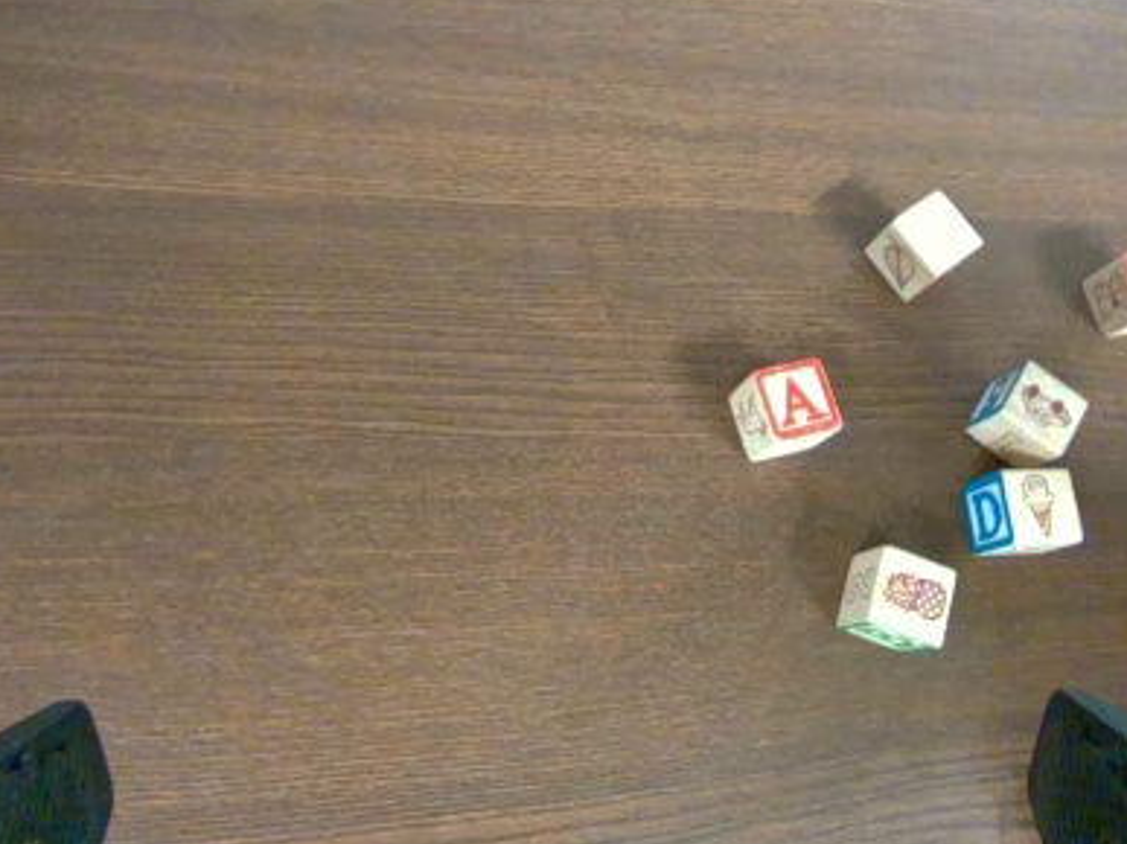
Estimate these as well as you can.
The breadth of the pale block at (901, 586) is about 3.8 cm.
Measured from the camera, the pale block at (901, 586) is 35.4 cm away.
